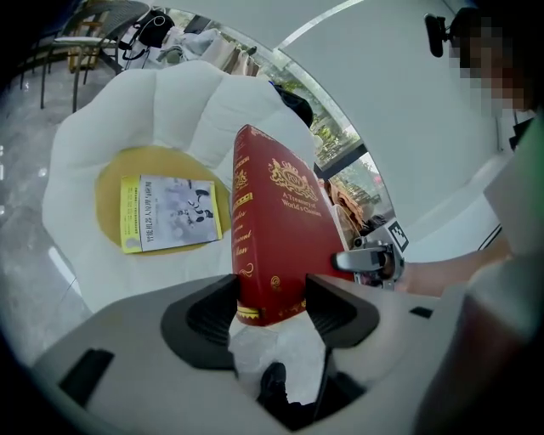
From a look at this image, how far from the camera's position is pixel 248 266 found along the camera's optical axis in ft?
0.28

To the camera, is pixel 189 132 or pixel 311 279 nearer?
pixel 311 279

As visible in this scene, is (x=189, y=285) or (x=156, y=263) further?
(x=156, y=263)

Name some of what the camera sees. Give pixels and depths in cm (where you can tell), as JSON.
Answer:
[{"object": "red book", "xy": [279, 225], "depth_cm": 10.5}, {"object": "sofa", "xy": [94, 161]}]

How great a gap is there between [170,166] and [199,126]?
0.568 feet

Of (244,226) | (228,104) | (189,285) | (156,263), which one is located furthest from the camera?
(228,104)

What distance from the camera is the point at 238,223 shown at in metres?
0.10

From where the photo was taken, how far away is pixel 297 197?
130 mm

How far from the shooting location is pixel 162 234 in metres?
0.25

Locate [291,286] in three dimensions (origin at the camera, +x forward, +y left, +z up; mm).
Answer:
(94, -17, -56)

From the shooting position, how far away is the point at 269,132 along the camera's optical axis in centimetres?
37.0

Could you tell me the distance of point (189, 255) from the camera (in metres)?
0.28

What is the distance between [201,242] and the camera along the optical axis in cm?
31.4

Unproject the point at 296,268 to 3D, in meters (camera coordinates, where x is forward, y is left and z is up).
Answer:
(0.100, -0.021, -0.043)

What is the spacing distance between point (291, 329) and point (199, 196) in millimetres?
745

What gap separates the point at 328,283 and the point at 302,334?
787 millimetres

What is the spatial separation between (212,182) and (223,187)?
6.4 centimetres

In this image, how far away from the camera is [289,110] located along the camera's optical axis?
14.63 inches
